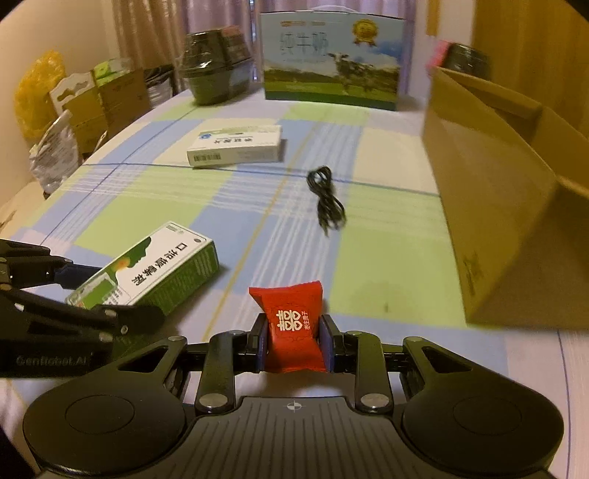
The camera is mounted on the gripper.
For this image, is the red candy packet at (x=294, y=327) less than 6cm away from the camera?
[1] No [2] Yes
1
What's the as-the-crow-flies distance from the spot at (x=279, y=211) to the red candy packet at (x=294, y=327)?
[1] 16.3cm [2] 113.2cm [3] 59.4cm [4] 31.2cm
1
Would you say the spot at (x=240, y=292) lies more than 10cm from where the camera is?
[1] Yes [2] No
1
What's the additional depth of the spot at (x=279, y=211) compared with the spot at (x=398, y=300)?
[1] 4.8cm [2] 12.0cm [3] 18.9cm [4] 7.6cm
4
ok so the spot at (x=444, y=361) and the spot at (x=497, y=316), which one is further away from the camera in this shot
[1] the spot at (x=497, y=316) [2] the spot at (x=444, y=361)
1
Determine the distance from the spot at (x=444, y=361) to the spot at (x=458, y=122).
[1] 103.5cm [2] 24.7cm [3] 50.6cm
2
